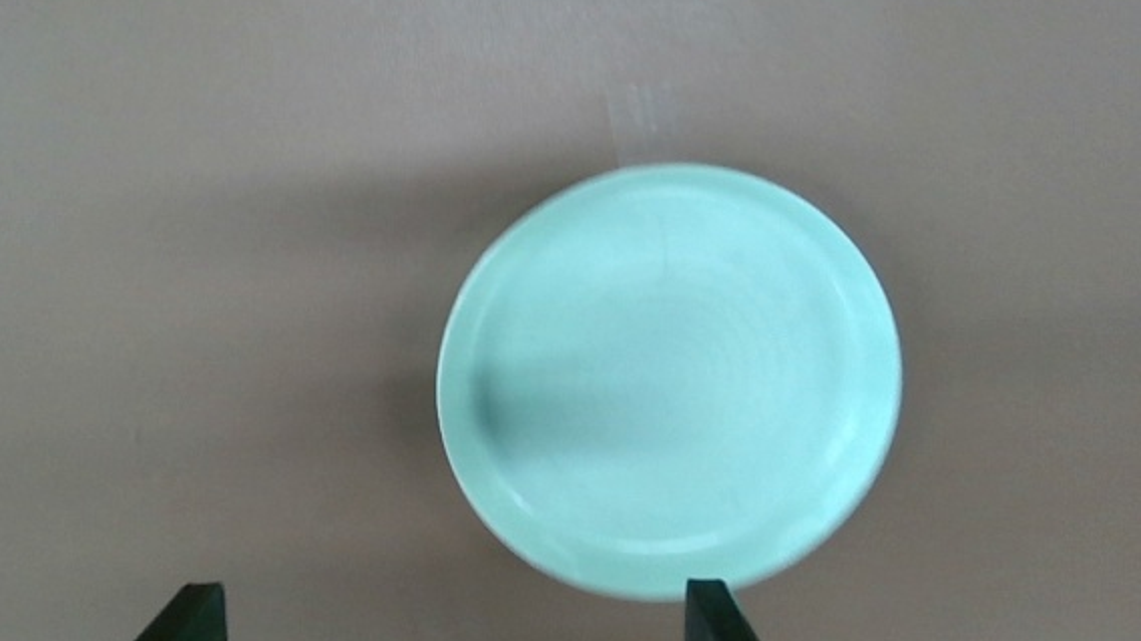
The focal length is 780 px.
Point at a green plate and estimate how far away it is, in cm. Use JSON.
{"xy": [669, 376], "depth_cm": 32.2}
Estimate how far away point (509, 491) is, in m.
0.338
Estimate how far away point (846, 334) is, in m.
0.310
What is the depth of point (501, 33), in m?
0.289
